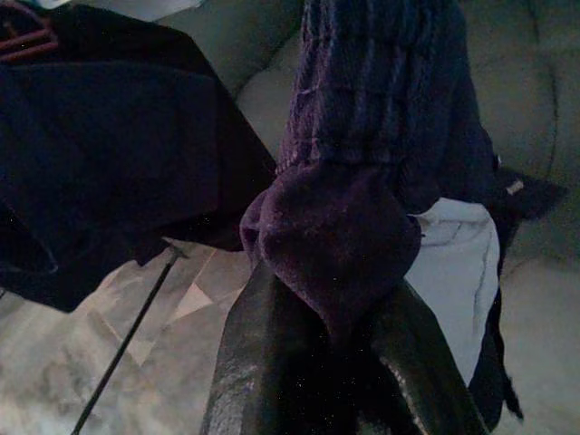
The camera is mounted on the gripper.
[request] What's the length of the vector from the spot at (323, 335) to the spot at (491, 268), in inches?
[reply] Roughly 3.8 in.
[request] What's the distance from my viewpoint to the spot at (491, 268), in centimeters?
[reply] Roughly 13.1 cm.
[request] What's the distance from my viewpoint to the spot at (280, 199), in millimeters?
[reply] Roughly 66 mm.
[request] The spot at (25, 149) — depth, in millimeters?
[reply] Roughly 352 mm.
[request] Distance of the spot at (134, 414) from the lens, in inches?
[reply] Roughly 33.8 in.
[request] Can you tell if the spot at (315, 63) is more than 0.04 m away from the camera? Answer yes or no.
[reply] Yes.
